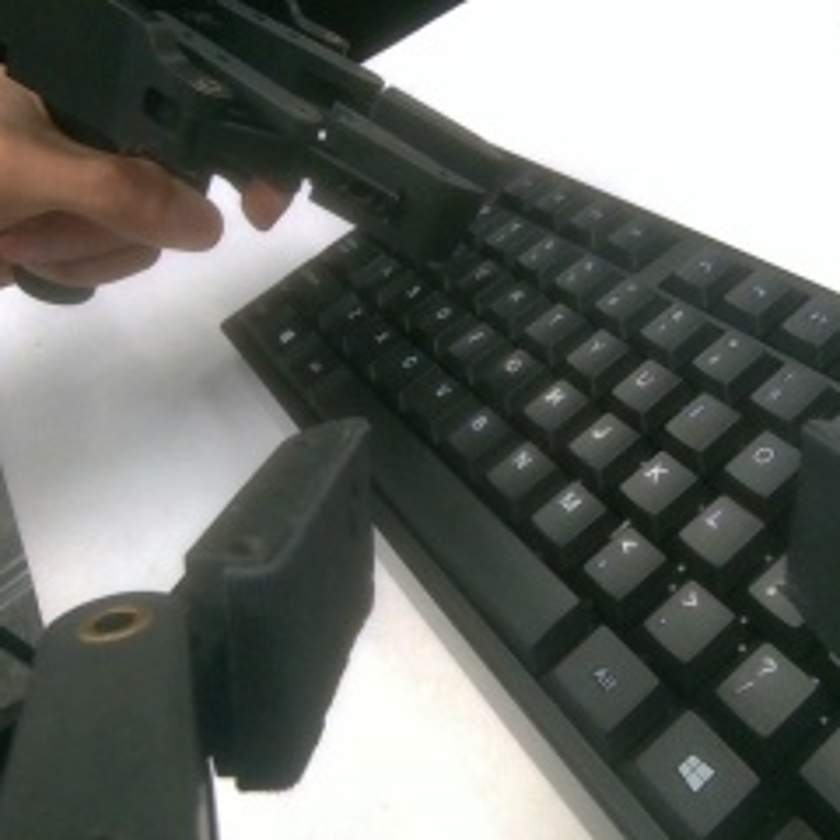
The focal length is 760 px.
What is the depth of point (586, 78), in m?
0.361
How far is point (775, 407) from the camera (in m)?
0.175
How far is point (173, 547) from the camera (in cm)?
23.3
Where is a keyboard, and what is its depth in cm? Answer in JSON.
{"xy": [589, 372], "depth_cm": 20.1}
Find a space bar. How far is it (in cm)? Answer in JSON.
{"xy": [533, 610], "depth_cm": 16.3}
